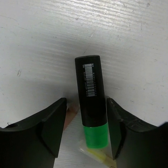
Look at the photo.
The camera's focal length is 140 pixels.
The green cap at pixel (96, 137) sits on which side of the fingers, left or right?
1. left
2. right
2. right
